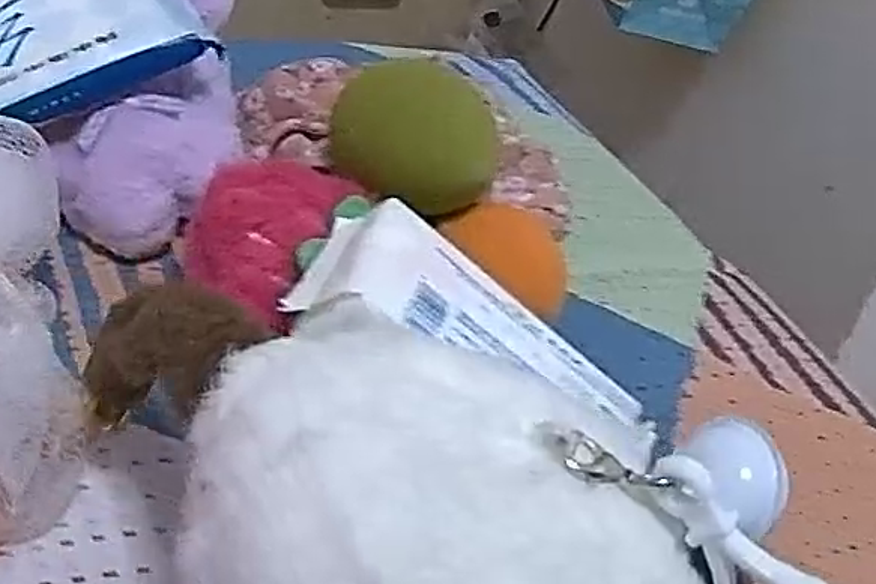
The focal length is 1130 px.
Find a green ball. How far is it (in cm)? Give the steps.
Location: (409, 128)
Edge pixels: (339, 93), (496, 172)
Apparent span = sqrt((496 - 339)**2 + (172 - 93)**2) = 176 px
Real span ~ 4.6 cm
Distance from the camera = focal length * real span / apparent span = 1130 * 4.6 / 176 = 29.5 cm
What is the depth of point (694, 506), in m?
0.152
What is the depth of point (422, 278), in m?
0.242
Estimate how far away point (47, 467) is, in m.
0.232
